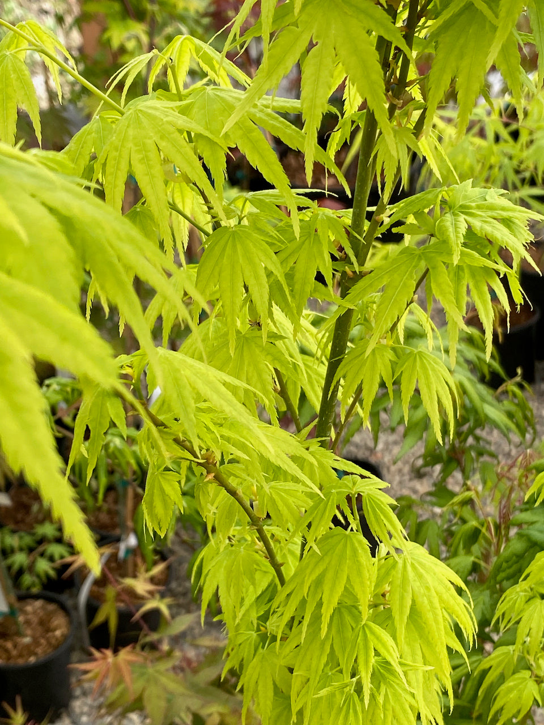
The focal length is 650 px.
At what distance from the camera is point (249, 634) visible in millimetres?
669

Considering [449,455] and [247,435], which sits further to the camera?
[449,455]

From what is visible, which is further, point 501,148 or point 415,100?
point 501,148

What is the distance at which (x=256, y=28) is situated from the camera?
445 millimetres

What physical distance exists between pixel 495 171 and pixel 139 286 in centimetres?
78

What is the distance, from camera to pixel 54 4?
5.46 ft

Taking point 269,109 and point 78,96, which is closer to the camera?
point 269,109

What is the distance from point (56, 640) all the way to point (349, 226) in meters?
1.15

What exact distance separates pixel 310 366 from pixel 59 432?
718mm

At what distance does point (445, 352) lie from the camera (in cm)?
115

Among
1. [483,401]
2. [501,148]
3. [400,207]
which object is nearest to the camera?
[400,207]

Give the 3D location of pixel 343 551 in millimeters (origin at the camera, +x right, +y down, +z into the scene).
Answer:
(56, 151, 518)

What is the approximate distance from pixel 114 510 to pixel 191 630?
368 millimetres

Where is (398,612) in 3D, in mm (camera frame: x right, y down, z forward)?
(101, 199, 521)

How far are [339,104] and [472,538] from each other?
1805mm

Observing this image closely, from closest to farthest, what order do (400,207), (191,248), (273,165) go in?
(273,165) → (400,207) → (191,248)

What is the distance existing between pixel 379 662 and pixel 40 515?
1.29 meters

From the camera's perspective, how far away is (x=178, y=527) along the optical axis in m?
1.80

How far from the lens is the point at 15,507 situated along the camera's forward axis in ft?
5.52

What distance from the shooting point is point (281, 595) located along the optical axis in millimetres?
562

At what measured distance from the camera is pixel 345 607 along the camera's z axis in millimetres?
558

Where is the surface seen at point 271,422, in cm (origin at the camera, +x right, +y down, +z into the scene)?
(0, 6, 60)

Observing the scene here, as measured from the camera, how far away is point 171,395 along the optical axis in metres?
0.38
